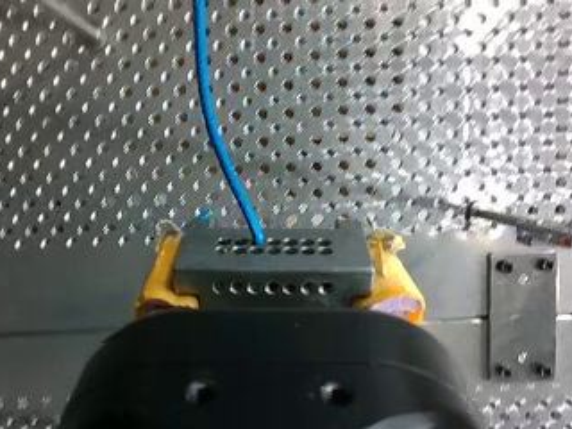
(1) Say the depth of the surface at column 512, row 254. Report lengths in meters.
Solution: 0.405 meters
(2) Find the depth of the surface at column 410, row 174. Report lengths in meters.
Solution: 0.404 meters
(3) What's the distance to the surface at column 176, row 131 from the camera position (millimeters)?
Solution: 400 millimeters
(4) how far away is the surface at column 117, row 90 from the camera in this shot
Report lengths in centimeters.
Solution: 39.6 centimeters
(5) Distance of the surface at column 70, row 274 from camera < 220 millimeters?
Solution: no
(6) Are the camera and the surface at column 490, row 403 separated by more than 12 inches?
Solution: yes
